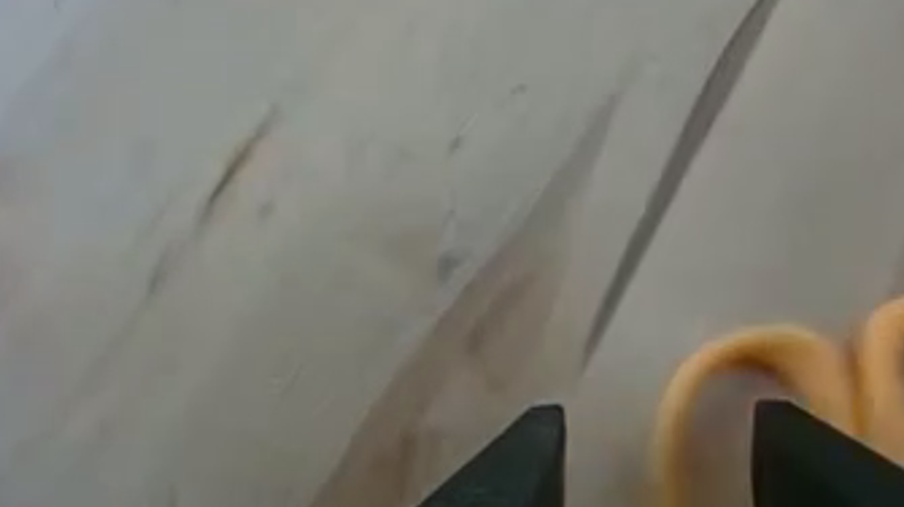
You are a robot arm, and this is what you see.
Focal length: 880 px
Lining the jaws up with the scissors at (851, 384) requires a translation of 2.7 cm right and 0.2 cm up.
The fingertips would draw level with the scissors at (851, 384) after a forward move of 1.2 cm.
